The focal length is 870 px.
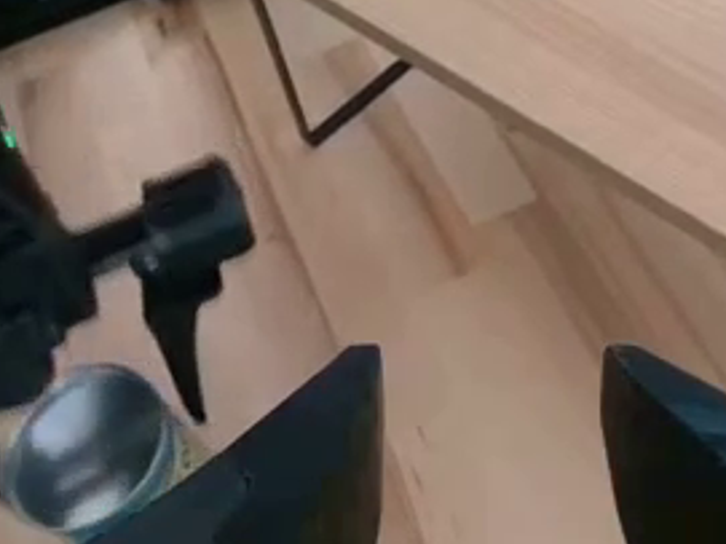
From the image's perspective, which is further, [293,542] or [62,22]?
[62,22]

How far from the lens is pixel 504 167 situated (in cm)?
50.0

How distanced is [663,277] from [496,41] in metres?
0.169

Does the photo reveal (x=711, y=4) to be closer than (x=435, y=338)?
Yes

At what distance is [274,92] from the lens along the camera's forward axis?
0.570 m

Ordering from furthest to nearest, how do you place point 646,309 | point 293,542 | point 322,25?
point 322,25, point 646,309, point 293,542

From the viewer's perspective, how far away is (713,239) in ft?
0.943

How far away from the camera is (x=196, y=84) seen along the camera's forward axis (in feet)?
1.926

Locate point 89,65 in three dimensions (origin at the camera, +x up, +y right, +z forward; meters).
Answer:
(0.146, -0.191, 0.618)

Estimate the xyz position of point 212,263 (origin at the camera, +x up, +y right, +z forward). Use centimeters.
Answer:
(0.3, -5.0, 30.2)

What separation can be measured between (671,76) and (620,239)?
0.151 meters

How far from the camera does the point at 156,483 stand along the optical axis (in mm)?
342

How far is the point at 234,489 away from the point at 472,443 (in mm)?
361

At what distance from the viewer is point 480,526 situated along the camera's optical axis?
1.304 feet

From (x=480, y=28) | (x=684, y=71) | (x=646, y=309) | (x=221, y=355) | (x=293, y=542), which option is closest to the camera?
(x=293, y=542)

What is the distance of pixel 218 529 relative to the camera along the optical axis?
63 mm

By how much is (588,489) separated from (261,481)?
1.160 ft

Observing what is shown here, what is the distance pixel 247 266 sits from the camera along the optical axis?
499 mm

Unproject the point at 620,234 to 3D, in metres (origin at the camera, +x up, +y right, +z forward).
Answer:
(0.021, 0.140, 0.462)

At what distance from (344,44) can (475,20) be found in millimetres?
234

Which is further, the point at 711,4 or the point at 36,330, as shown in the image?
the point at 711,4

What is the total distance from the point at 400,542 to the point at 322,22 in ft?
1.167

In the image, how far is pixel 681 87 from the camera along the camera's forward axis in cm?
31.9
